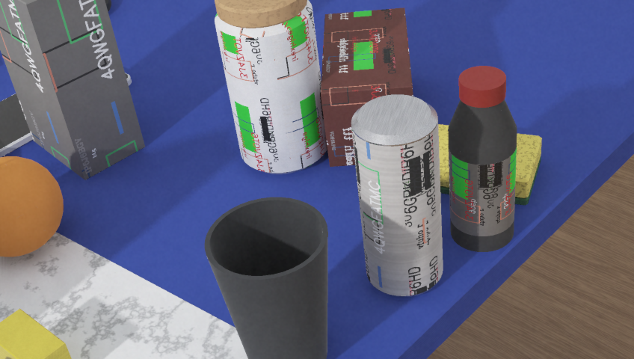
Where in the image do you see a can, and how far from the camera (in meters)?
(399, 193), 0.552 meters

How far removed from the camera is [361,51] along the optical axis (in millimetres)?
738

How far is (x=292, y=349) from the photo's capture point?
53.8cm

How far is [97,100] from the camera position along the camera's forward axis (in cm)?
73.7

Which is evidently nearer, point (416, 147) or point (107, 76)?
point (416, 147)

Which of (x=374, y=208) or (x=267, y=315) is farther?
(x=374, y=208)

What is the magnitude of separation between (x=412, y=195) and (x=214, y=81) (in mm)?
366

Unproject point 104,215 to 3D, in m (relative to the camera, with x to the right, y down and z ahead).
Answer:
(-0.170, 0.028, 0.720)

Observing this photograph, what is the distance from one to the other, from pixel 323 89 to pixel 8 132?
1.025 feet

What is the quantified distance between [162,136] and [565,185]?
0.35 meters

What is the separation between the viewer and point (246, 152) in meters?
0.73

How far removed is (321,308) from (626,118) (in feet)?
1.16

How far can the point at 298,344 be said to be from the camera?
0.54 metres

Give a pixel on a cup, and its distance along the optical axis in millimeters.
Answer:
[279, 299], 505 millimeters

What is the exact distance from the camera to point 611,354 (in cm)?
143.8

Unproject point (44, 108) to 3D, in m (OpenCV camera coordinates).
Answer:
(-0.226, -0.059, 0.747)

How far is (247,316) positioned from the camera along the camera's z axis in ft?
1.71

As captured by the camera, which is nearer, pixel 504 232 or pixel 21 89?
pixel 504 232

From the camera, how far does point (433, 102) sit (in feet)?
2.62
